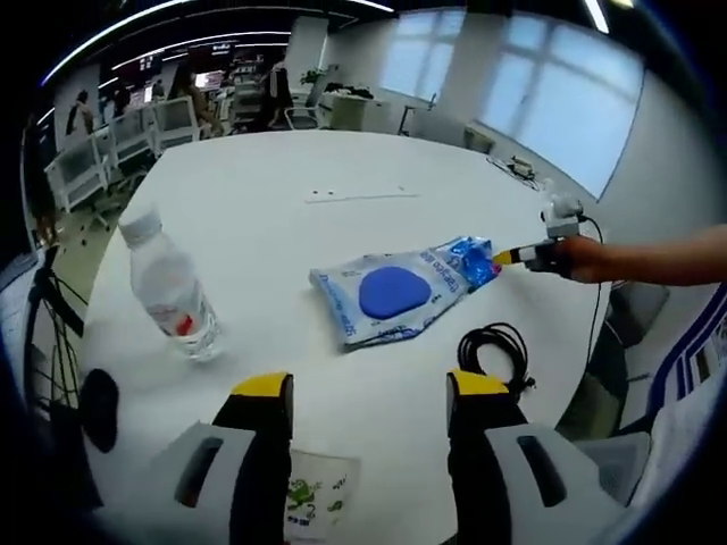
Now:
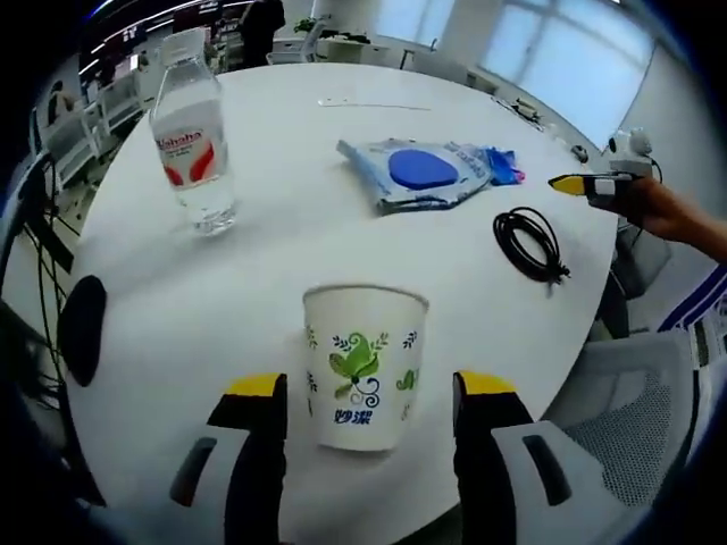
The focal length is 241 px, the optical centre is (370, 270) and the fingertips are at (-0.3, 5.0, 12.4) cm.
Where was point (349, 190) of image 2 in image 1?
[319, 321]
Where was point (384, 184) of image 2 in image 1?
[351, 319]
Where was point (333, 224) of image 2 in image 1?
[301, 361]
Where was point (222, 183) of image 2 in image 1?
[203, 333]
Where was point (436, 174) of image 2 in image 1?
[407, 296]
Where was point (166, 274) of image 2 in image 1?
[166, 386]
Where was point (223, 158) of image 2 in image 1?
[200, 317]
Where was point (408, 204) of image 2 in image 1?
[371, 341]
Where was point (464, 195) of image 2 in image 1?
[431, 319]
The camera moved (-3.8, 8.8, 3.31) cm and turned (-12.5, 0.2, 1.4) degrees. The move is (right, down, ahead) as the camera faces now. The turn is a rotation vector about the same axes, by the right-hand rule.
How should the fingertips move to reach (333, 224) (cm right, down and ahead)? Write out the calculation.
In image 1: (301, 361)
Lens distortion: too large to triangulate
Depth ≈ 21.3 cm
Right of the camera ≈ -3.4 cm
Down from the camera ≈ -4.2 cm
From the fingertips = (right, down, depth) − fingertips = (-3.4, -4.2, 21.3) − (-0.3, 5.0, 12.4) = (-3.1, -9.2, 8.9) cm
Between the fingers? no
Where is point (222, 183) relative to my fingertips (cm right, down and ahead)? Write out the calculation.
In image 1: (203, 333)
Lens distortion: too large to triangulate
Depth ≈ 14.8 cm
Right of the camera ≈ -11.3 cm
Down from the camera ≈ -6.6 cm
From the fingertips = (right, down, depth) − fingertips = (-11.3, -6.6, 14.8) − (-0.3, 5.0, 12.4) = (-11.0, -11.6, 2.4) cm
Between the fingers? no
